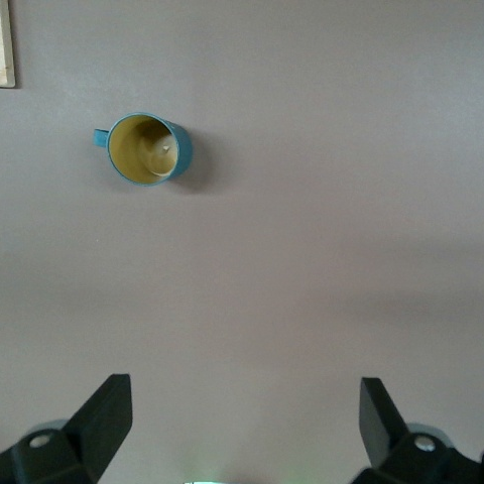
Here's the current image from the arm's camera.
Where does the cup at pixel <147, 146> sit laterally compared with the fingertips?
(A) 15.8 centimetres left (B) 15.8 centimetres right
(A) 15.8 centimetres left
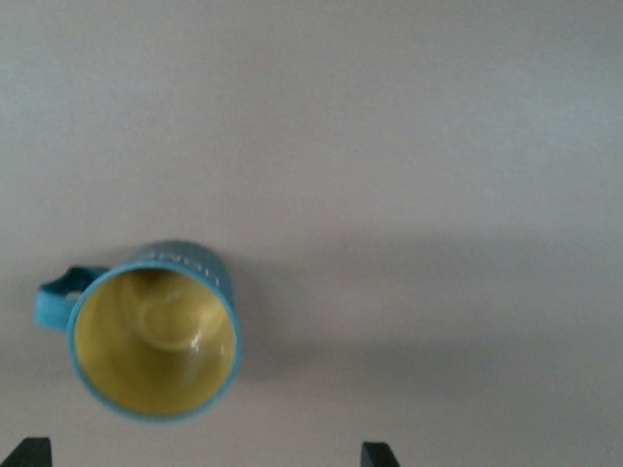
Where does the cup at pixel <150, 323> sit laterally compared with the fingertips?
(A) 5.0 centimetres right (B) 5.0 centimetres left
(B) 5.0 centimetres left
